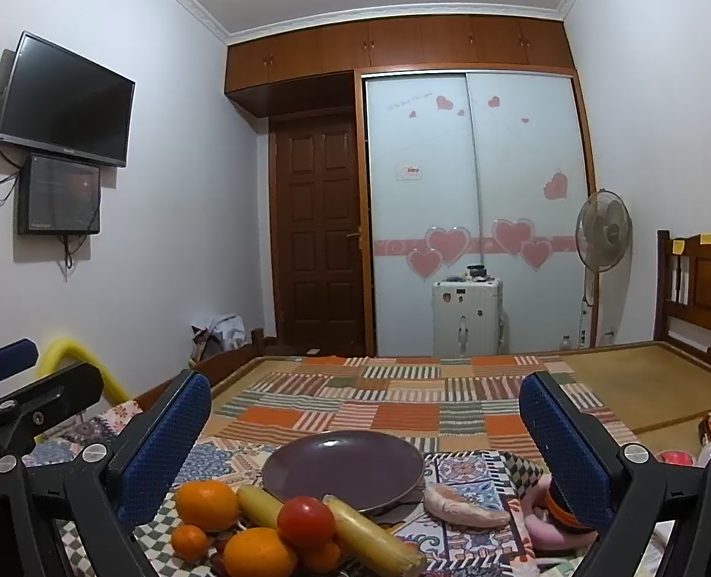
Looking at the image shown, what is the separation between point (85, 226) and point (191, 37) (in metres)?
1.55

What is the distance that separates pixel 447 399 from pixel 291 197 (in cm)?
238.6

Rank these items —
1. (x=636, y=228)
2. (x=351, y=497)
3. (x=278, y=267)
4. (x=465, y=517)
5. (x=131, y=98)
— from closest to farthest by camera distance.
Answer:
(x=465, y=517)
(x=351, y=497)
(x=131, y=98)
(x=636, y=228)
(x=278, y=267)

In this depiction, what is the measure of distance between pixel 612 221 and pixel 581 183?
59.7cm

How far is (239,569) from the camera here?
22.1 cm

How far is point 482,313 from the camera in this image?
1852 mm

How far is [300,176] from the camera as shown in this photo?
9.809ft

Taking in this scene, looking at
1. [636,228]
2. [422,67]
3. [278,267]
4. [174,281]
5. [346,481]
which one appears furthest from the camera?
[278,267]

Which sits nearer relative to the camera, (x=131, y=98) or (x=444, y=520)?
(x=444, y=520)

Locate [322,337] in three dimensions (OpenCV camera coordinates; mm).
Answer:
(-279, 412, 3087)

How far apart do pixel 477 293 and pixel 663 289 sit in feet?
3.23

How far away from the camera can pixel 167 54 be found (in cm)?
164.9

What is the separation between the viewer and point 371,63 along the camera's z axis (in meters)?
2.15

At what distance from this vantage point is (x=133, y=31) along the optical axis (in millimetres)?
1320

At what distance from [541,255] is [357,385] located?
5.090ft

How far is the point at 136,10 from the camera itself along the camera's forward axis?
4.204 feet

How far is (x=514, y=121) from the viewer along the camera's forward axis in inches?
80.79

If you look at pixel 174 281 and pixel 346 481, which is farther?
pixel 174 281

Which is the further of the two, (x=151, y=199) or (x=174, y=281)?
(x=174, y=281)

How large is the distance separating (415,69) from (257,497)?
8.155ft

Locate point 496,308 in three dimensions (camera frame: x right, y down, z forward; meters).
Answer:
(0.740, 0.107, 1.835)

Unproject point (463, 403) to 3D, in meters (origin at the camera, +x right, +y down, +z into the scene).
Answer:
(0.321, 0.348, 1.035)

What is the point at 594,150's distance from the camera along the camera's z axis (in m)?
1.90
